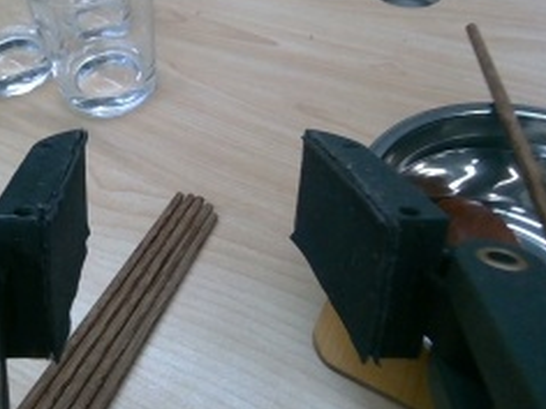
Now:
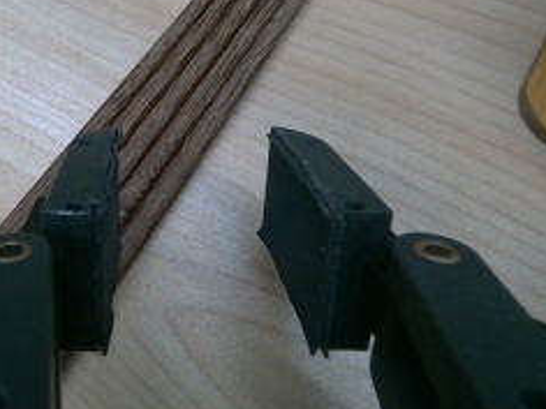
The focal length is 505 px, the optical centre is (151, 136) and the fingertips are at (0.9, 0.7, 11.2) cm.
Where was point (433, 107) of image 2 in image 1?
[262, 344]
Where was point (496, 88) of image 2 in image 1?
[300, 329]
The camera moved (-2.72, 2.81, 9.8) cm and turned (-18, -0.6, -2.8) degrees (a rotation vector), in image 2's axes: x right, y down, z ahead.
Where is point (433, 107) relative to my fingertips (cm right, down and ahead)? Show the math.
In image 1: (262, 344)
Lens distortion: small
Without the rotation = (262, 344) rotated by (18, 0.6, 2.8) degrees = (253, 180)
Shift in x = 253 - 433 = -180 px
Pixels from centre = 253 - 151 = 102 px
Depth = (focal length * move right - pixels from centre * move ahead) / shift = (505 * (-2.72) - 102 * 9.8) / (-180) = (-1373.6 - 999.6) / (-180) = -2373.2 / (-180) = 13.2 cm
Right of the camera = (x - centre x) * depth / focal length = (433 - 151) * 13.2 / 505 = 7.4 cm
Down from the camera = (y - centre y) * depth / focal length = (107 - 136) * 13.2 / 505 = -0.8 cm
Offset = (right, down, depth) - fingertips = (7.4, -0.8, 13.2) - (0.9, 0.7, 11.2) = (6.5, -1.5, 2.0) cm
Between the fingers? no
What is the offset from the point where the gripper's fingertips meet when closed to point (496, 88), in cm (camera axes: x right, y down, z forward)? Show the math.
In image 1: (300, 329)
Lens distortion: small
Without the rotation = (300, 329) rotated by (18, 0.6, 2.8) degrees = (290, 169)
Shift in x = 290 - 496 = -206 px
Pixels from centre = 290 - 151 = 139 px
Depth = (focal length * move right - pixels from centre * move ahead) / shift = (505 * (-2.72) - 139 * 9.8) / (-206) = (-1373.6 - 1362.2) / (-206) = -2735.8 / (-206) = 13.3 cm
Right of the camera = (x - centre x) * depth / focal length = (496 - 151) * 13.3 / 505 = 9.1 cm
Down from the camera = (y - centre y) * depth / focal length = (88 - 136) * 13.3 / 505 = -1.3 cm
Offset = (right, down, depth) - fingertips = (9.1, -1.3, 13.3) - (0.9, 0.7, 11.2) = (8.2, -2.0, 2.1) cm
Between the fingers? no
